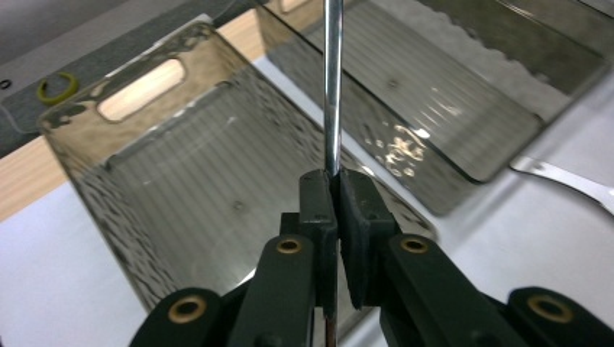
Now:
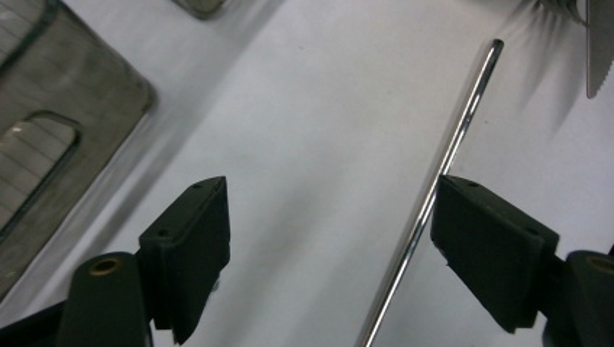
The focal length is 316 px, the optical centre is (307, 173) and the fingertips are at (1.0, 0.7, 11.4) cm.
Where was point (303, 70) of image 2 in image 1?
[504, 266]
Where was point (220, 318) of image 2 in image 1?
out of view
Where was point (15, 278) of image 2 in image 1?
out of view
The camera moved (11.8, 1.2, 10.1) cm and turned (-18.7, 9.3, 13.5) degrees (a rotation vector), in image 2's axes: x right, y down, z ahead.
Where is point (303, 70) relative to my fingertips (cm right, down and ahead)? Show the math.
Same point in image 1: (504, 266)
Lens distortion: small
Corrected for the turn = (504, 266) rotated by (18.7, -9.3, -13.5) degrees = (439, 120)
Shift in x = 439 − 303 = 136 px
Pixels from centre = 439 − 307 = 132 px
Depth = (focal length × move right − pixels from centre × move ahead) ÷ shift = (316 × 11.8 − 132 × 10.1) ÷ 136 = (3728.8 − 1333.2) ÷ 136 = 2395.6 ÷ 136 = 17.6 cm
Right of the camera = (x − centre x) × depth ÷ focal length = (303 − 307) × 17.6 ÷ 316 = -0.2 cm
Down from the camera = (y − centre y) × depth ÷ focal length = (70 − 173) × 17.6 ÷ 316 = -5.7 cm
Offset = (right, down, depth) − fingertips = (-0.2, -5.7, 17.6) − (1.0, 0.7, 11.4) = (-1.2, -6.4, 6.2) cm
If I closed now, would that point be between the fingertips? no
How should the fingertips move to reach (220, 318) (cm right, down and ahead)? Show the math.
Same point in image 1: out of view, so can't triangulate
Depth by eye ≈ 15.5 cm
Right of the camera = (x − centre x) × depth ÷ focal length = (220 − 307) × 15.5 ÷ 316 = -4.3 cm
Down from the camera = (y − centre y) × depth ÷ focal length = (318 − 173) × 15.5 ÷ 316 = 7.1 cm
Offset = (right, down, depth) − fingertips = (-4.3, 7.1, 15.5) − (1.0, 0.7, 11.4) = (-5.3, 6.4, 4.1) cm
If I closed now, would that point be between the fingertips? no
